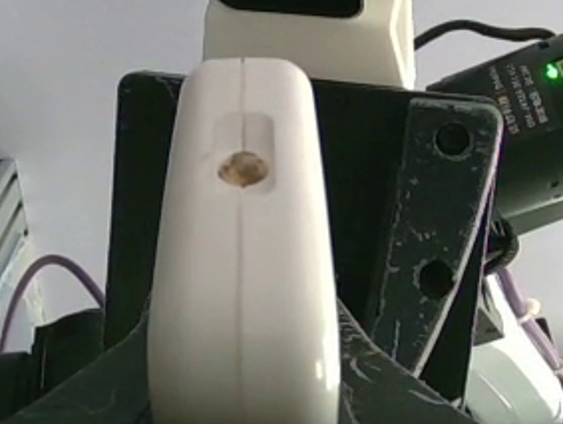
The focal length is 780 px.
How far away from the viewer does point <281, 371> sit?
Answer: Point <281, 371> sits about 6.8 cm away.
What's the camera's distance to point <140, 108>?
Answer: Roughly 19.6 cm.
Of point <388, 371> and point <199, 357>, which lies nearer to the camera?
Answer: Point <199, 357> is closer to the camera.
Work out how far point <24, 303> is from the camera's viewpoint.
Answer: About 71.8 cm.
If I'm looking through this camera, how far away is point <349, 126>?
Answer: It's roughly 19.1 cm from the lens.
